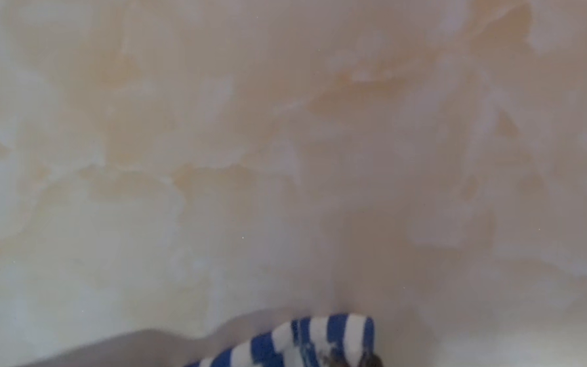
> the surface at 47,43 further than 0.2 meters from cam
no
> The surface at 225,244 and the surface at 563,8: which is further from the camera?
the surface at 225,244
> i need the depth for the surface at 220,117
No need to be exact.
0.10 meters
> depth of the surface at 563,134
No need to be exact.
0.08 meters
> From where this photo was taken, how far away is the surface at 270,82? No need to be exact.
0.09 meters
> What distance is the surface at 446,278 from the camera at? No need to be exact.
0.09 meters
